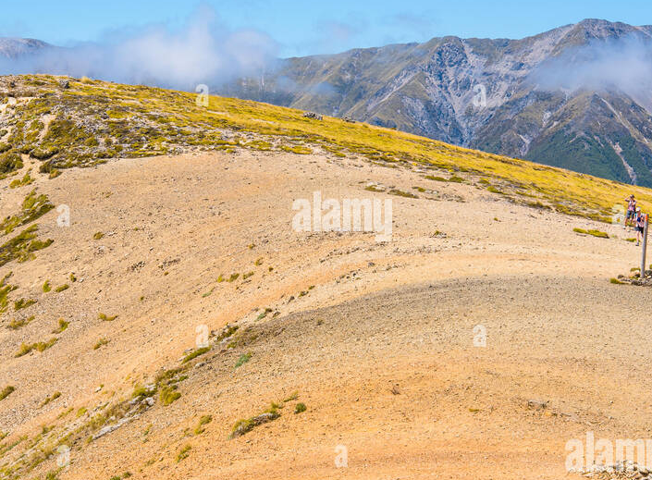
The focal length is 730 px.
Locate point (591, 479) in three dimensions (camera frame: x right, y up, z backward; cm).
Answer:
(675, -609, -1821)

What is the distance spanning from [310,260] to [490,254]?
9.34 meters

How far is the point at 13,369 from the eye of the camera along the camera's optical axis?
37.2 metres

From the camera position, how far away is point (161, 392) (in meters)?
27.5

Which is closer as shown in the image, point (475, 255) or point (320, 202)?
point (475, 255)

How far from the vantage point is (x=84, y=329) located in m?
39.3

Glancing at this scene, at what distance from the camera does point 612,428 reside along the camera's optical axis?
21419 mm

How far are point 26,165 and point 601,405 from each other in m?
59.9

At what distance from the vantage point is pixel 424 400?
2281cm

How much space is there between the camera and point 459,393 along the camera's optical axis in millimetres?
23083

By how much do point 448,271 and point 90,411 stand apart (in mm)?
16600

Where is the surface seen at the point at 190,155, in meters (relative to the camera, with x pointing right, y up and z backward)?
(-12.44, 7.69, -67.28)

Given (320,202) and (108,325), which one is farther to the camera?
(320,202)

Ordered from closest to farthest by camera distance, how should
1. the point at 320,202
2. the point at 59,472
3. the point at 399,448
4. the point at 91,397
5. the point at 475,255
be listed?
1. the point at 399,448
2. the point at 59,472
3. the point at 91,397
4. the point at 475,255
5. the point at 320,202

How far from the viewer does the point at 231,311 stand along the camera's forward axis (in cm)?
3397

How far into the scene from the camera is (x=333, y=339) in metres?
27.9

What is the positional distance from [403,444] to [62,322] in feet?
86.6

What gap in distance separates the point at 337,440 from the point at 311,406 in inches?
96.7

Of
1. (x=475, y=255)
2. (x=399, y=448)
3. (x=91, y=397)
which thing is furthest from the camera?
(x=475, y=255)

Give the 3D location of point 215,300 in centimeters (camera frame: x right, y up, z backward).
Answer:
(-559, -305, -3682)

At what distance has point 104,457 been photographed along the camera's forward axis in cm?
2431

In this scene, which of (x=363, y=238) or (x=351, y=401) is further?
(x=363, y=238)

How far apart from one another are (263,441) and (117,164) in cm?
4917
